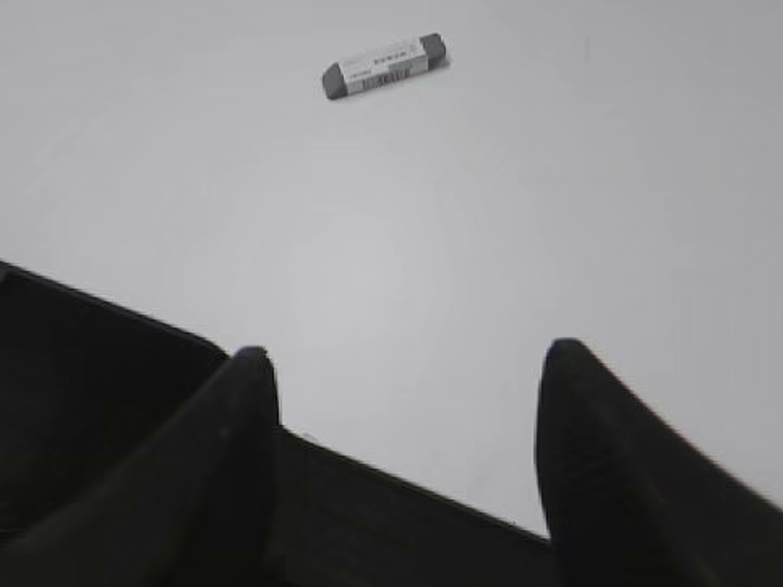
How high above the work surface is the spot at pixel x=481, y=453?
0.0 cm
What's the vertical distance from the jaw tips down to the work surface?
20.7 cm
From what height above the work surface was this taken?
32.7 cm
